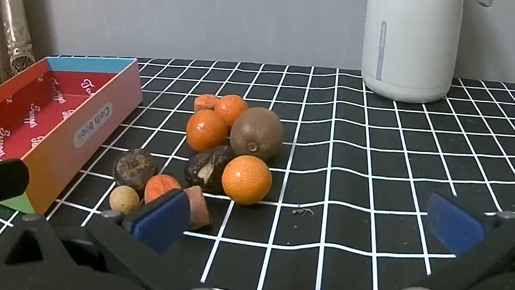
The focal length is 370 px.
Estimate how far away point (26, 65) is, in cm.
62.3
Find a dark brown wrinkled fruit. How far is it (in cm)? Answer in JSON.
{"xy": [205, 168], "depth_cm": 29.0}
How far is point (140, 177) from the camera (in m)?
0.285
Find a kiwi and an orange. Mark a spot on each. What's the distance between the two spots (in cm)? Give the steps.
Kiwi: pixel (257, 130), depth ≈ 33.1 cm
Orange: pixel (245, 177), depth ≈ 27.8 cm
Offset across the image ≈ 3.3 cm
Depth offset = 33.1 - 27.8 = 5.3 cm
Straight-line distance = √(offset across the image² + depth offset²) = √(3.3² + 5.3²) = 6.2 cm
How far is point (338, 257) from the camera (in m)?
0.243
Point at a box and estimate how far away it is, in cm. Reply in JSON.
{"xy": [49, 117], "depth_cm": 39.2}
